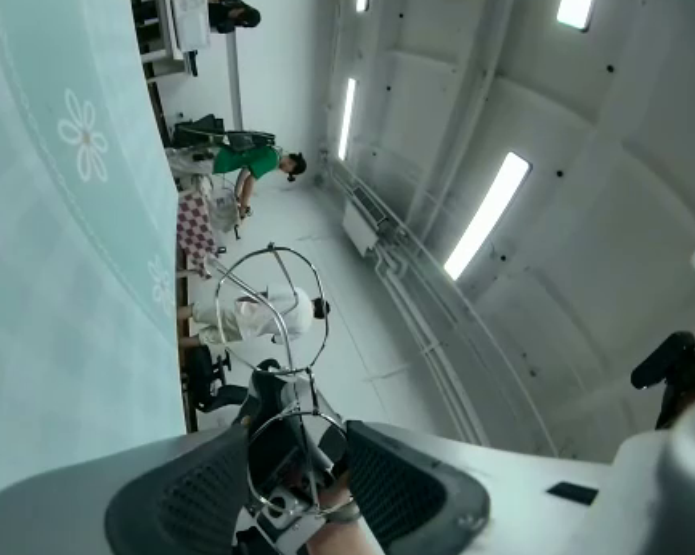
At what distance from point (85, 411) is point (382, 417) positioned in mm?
2766

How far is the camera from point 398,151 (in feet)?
11.739

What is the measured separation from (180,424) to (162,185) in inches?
28.24

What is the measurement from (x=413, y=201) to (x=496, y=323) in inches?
73.96

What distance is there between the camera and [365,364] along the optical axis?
109.96 inches

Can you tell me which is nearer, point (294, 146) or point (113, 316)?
point (113, 316)

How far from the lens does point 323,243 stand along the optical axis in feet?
13.371

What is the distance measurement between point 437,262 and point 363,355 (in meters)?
1.369

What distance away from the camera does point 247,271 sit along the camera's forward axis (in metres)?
3.288

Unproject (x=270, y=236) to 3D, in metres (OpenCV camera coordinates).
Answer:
(-1.262, -0.708, 3.906)

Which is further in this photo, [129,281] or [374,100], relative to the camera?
[374,100]

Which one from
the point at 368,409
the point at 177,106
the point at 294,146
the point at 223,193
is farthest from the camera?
the point at 294,146

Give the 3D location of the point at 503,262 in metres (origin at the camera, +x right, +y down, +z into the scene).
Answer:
(1.779, -0.201, 2.669)

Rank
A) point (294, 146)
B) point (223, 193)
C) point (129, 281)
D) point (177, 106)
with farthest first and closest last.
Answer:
point (294, 146) > point (177, 106) > point (223, 193) > point (129, 281)

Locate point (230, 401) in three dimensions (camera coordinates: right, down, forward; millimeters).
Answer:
(-898, 985, 1601)

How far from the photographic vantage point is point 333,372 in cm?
263.3

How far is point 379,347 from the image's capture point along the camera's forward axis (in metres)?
3.002

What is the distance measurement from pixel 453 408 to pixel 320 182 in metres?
4.828

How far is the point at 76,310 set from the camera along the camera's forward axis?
0.540 ft

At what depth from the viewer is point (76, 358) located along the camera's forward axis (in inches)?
5.72

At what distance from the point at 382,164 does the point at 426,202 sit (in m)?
1.174

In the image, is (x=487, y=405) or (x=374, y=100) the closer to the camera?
(x=487, y=405)

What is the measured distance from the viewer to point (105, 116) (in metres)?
0.269
